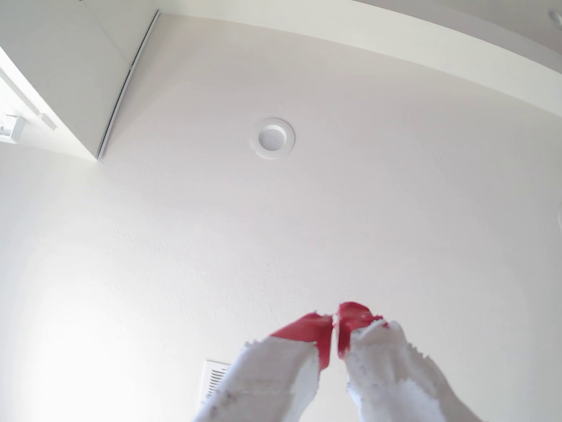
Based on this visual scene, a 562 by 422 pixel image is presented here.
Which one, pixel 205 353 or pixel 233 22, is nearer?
pixel 205 353

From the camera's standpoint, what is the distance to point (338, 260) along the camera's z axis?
0.77 meters

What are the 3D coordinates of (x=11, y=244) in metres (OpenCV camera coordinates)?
(-0.516, 0.060, 0.782)

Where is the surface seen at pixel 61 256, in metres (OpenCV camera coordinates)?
(-0.391, 0.078, 0.774)

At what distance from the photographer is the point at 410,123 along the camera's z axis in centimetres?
81.4

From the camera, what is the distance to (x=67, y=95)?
0.66m

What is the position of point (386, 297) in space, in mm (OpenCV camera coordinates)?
(170, 140, 753)

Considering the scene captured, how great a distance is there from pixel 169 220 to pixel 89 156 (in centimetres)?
19.2

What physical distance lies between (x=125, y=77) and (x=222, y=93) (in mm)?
194

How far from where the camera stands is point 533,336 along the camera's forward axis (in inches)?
28.95

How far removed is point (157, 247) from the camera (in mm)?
774

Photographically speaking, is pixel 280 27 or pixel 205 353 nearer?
pixel 205 353

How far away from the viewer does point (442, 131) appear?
2.659 feet

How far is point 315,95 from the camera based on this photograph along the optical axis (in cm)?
82.5

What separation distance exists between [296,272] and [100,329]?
1.148ft

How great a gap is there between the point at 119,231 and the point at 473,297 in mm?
611

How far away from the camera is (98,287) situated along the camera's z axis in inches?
30.01

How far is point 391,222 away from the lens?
2.552 feet

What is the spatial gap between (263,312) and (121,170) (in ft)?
1.14

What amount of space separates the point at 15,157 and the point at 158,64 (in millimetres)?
343
